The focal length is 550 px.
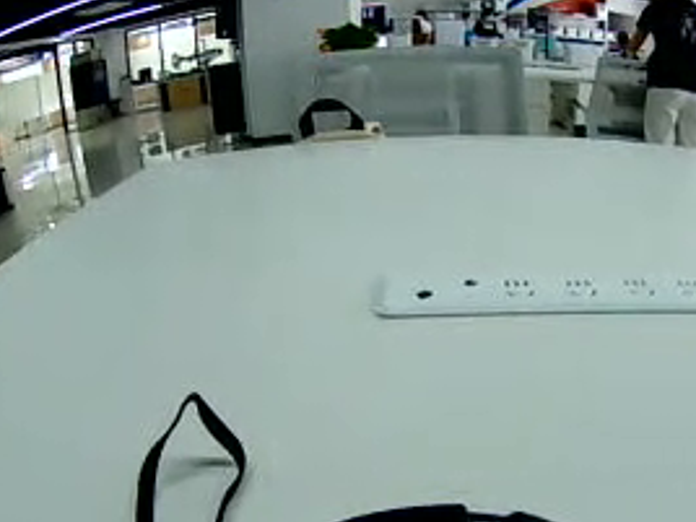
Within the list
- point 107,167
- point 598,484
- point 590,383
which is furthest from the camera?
point 107,167

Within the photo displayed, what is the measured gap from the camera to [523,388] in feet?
0.819

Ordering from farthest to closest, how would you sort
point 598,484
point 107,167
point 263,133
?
point 263,133 → point 107,167 → point 598,484

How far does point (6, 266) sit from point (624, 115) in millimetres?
2981

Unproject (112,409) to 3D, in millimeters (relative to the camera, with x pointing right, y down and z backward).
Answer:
(-130, 73, -271)

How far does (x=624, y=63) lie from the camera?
2.623 m

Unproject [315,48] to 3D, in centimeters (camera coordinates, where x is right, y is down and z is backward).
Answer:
(-38.4, -210.3, -513.7)

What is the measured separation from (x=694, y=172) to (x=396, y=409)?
25.46 inches

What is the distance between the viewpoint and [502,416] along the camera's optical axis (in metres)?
0.233

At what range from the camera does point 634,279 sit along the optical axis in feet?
1.145

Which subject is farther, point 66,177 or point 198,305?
point 66,177

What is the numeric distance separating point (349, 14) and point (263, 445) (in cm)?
541.6

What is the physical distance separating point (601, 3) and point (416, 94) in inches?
229.52

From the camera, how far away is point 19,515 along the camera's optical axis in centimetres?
20.3

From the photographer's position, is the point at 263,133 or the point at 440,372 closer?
the point at 440,372

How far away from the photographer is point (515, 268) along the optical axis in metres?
0.377

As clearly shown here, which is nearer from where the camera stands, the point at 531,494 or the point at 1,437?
the point at 531,494

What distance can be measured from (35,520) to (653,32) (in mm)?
3160

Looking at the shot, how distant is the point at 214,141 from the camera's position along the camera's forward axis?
210.16 inches

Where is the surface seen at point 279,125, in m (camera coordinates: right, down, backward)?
(-0.717, -1.363, -5.395)

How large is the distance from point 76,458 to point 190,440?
64 millimetres

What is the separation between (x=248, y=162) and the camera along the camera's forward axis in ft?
2.671

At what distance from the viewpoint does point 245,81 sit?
5.300 metres
